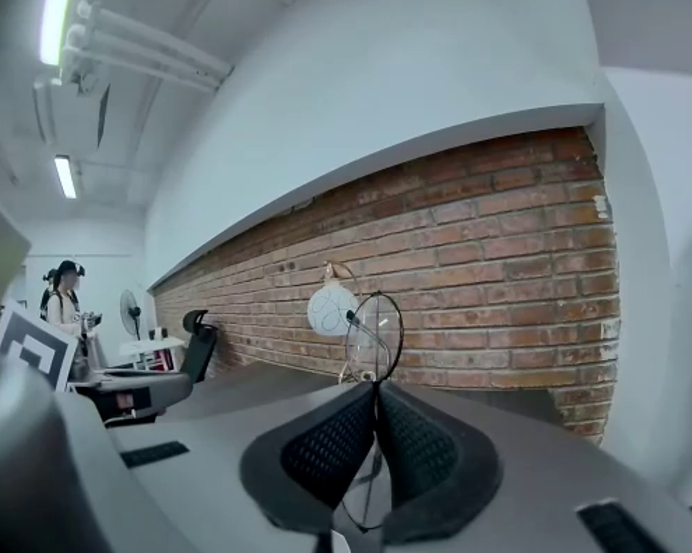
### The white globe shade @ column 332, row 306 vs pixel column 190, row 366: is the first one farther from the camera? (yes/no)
no

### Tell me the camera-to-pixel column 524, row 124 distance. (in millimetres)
328 millimeters

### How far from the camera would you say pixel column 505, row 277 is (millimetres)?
440 millimeters

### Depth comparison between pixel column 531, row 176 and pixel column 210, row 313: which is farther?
pixel column 210, row 313

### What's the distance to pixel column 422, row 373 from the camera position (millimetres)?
572 millimeters

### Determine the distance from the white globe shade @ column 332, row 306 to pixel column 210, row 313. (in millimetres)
1447 millimeters

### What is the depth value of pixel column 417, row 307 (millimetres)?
582 millimeters

